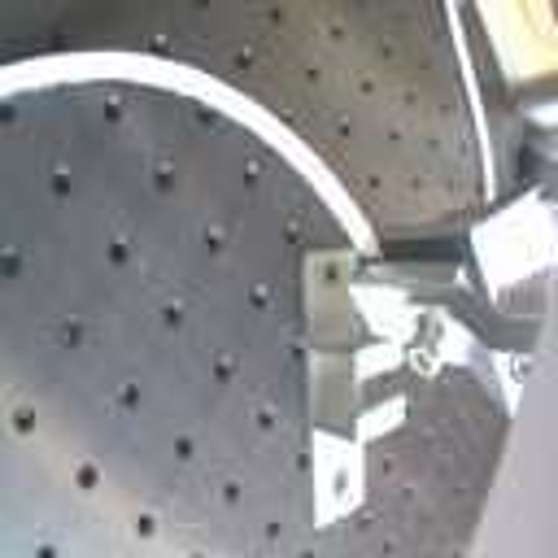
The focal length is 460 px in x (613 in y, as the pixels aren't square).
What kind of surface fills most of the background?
A metal surface with a grid of holes
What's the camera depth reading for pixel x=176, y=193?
14.9 cm
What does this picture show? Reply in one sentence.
A dark metal surface with a grid of holes has a silvery metal bracket-like assembly on it, with a curved white strip or tube running towards it from the left.
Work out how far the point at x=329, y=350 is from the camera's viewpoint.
17.1 cm
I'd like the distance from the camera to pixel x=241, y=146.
16.5 cm
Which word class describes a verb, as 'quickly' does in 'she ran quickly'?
Adverb
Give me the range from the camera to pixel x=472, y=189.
26.3 cm
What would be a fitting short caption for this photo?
Metal hardware and a curved white strip
